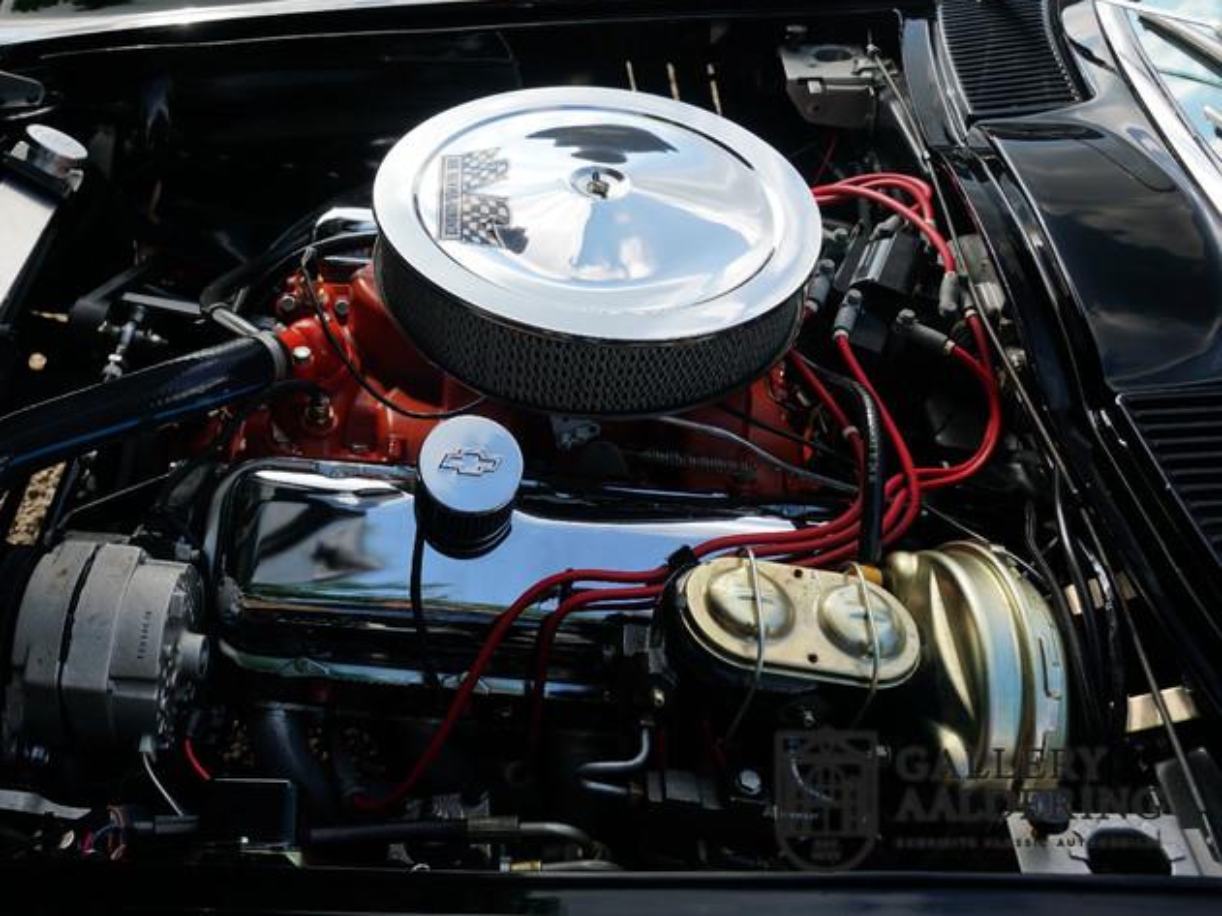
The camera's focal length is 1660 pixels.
Find the depth of the round air filter element at [595, 250]. A rough figure will do. Tell me briefly. -> Close to 1.3 m.
Report the depth value at the oil filler cap at [467, 485]. A rough figure will do. Tell me briefly. -> 1.2 m.
How wide is the round air filter element at [595, 250] from the gripper's point of view? A rough figure will do. Tell me briefly. -> I'd put it at 0.3 m.
Need the oil filler cap at [467, 485]'s length. A rough figure will do. Tell me briefly. -> 0.1 m or so.
